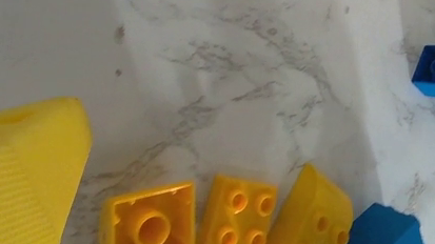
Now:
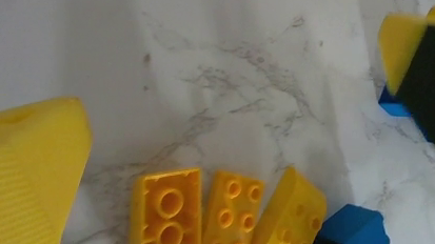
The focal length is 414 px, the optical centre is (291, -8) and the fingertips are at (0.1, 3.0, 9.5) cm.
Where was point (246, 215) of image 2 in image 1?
[255, 232]
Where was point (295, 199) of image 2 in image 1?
[316, 208]
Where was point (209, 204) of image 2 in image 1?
[206, 220]
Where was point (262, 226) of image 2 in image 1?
[276, 241]
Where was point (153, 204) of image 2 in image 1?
[128, 234]
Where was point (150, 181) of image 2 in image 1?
[123, 205]
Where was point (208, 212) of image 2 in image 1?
[204, 232]
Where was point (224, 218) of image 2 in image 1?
[226, 239]
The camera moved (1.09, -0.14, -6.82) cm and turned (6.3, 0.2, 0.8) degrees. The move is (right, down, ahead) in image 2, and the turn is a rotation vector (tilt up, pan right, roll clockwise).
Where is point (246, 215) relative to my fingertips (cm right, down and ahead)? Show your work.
In image 1: (255, 232)
Lens distortion: small
With the camera's turn undone = (255, 232) rotated by (-6.3, -0.2, -0.8) degrees = (255, 298)
Disparity in y = 298 - 215 = 83 px
Pixels from centre = 298 - (-8) = 306 px
Depth = (focal length × move down - pixels from centre × move ahead) / disparity = (414 × (-0.14) - 306 × (-6.82)) / 83 = (-57.96 - (-2086.92)) / 83 = 2028.96 / 83 = 24.4 cm
Right of the camera = (x - centre x) × depth / focal length = (246 - 291) × 24.4 / 414 = -2.7 cm
Down from the camera = (y - centre y) × depth / focal length = (215 - (-8)) × 24.4 / 414 = 13.1 cm
Offset = (right, down, depth) - fingertips = (-2.7, 13.1, 24.4) - (0.1, 3.0, 9.5) = (-2.8, 10.1, 14.9) cm
Would closing now pinch that exact spot? no
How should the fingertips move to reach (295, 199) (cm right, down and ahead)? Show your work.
In image 1: (316, 208)
Lens distortion: small
With the camera's turn undone = (316, 208) rotated by (-6.3, -0.2, -0.8) degrees = (320, 269)
Disparity in y = 269 - 199 = 70 px
Pixels from centre = 269 - (-8) = 277 px
Depth = (focal length × move down - pixels from centre × move ahead) / disparity = (414 × (-0.14) - 277 × (-6.82)) / 70 = (-57.96 - (-1889.14)) / 70 = 1831.18 / 70 = 26.2 cm
Right of the camera = (x - centre x) × depth / focal length = (295 - 291) × 26.2 / 414 = 0.3 cm
Down from the camera = (y - centre y) × depth / focal length = (199 - (-8)) × 26.2 / 414 = 13.1 cm
Offset = (right, down, depth) - fingertips = (0.3, 13.1, 26.2) - (0.1, 3.0, 9.5) = (0.2, 10.1, 16.7) cm
Would closing now pinch that exact spot? no
